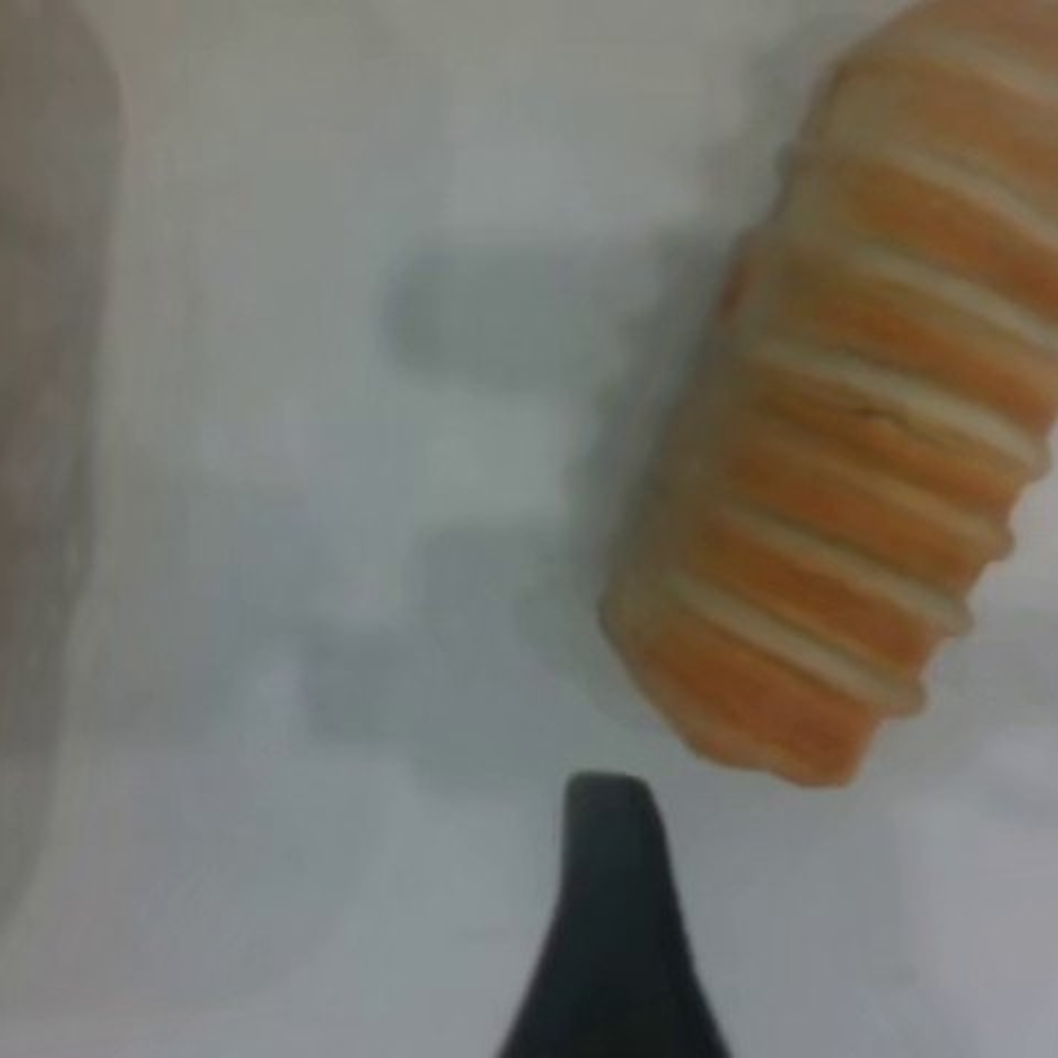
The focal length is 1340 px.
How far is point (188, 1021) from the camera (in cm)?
27.2
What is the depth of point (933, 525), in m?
0.226
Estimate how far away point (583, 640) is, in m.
0.268
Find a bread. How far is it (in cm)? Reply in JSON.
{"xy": [878, 422], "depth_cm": 22.3}
